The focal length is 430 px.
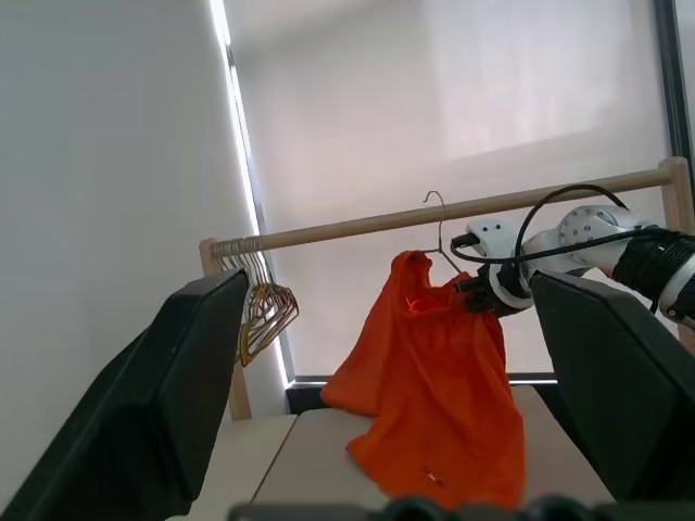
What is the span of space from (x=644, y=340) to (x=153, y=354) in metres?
0.08

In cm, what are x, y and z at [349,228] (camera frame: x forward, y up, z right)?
(75.6, 6.0, 0.4)

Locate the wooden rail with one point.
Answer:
(455,213)

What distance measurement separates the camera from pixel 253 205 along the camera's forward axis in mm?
1534

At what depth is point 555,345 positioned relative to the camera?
9.5 centimetres

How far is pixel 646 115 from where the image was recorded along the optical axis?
1141 mm

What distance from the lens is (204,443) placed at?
0.08 m

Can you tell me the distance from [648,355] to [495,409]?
50.6cm

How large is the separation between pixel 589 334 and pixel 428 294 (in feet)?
1.77

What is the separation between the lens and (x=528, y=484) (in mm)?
447

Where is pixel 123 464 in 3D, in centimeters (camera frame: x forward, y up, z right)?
(6.2, -2.9, -3.3)

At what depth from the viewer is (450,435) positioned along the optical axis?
547 mm

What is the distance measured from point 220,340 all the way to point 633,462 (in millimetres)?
75

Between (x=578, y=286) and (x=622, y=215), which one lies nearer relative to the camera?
(x=578, y=286)

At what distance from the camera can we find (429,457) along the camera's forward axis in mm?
524

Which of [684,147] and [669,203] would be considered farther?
[684,147]

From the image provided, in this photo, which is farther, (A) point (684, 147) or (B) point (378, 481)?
(A) point (684, 147)

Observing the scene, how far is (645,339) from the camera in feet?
0.23
